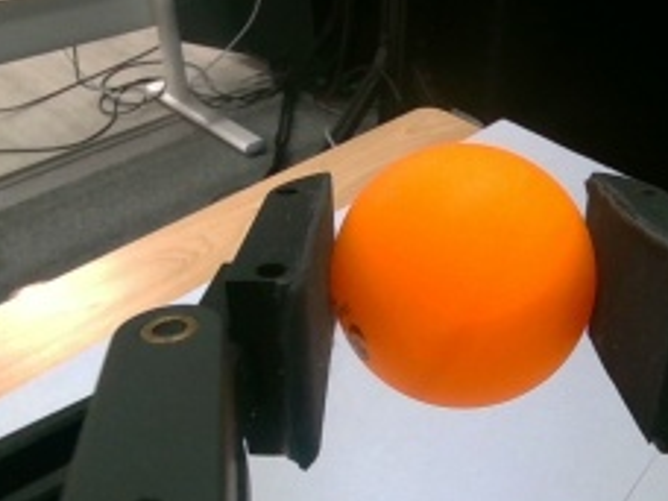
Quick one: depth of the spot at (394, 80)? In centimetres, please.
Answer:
From the lens, the spot at (394, 80) is about 166.9 centimetres away.
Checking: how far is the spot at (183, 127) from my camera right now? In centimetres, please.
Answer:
The estimated depth of the spot at (183, 127) from the camera is 208.5 centimetres.
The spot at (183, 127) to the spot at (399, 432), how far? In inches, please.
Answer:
The distance from the spot at (183, 127) to the spot at (399, 432) is 73.2 inches.
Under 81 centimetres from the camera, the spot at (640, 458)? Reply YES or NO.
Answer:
YES
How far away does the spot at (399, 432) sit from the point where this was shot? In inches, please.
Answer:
Looking through the camera, the spot at (399, 432) is about 14.3 inches away.
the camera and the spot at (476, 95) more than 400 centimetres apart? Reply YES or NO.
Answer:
NO
